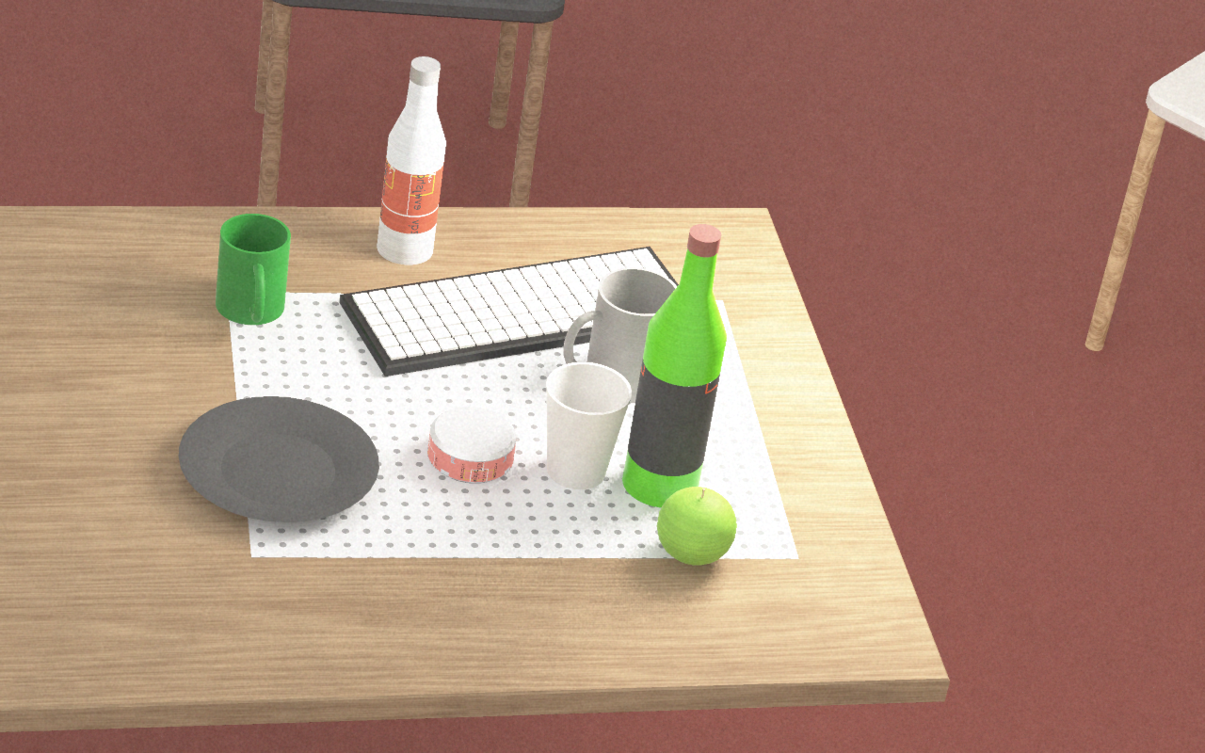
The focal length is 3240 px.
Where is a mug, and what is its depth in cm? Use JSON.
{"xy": [252, 268], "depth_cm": 326.8}
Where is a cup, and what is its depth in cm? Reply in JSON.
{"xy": [584, 422], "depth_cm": 310.2}
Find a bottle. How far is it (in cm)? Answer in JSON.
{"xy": [678, 380], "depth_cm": 306.7}
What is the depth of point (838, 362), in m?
4.878
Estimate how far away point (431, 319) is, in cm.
332.9
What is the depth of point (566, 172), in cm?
519.6
